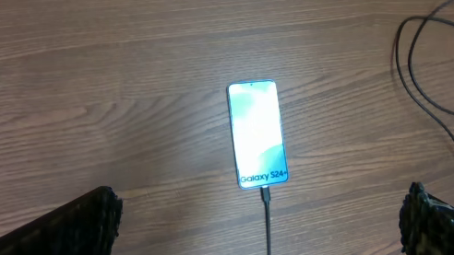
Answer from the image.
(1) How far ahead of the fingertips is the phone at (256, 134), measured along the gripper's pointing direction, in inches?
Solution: About 12.3 in along the axis.
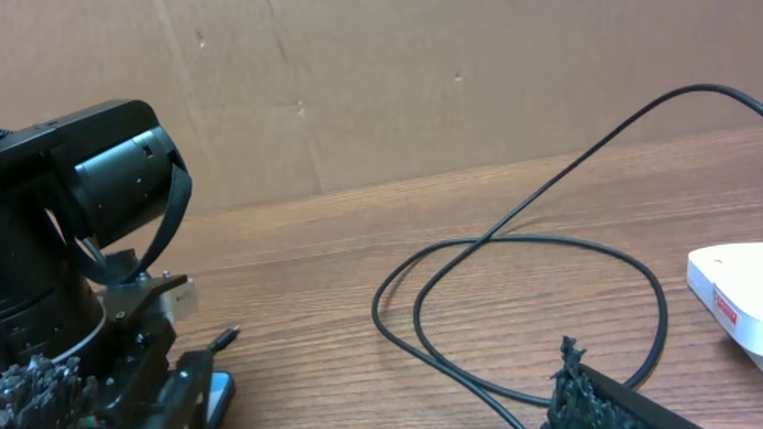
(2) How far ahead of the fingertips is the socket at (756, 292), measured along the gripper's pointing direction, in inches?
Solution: About 5.7 in along the axis.
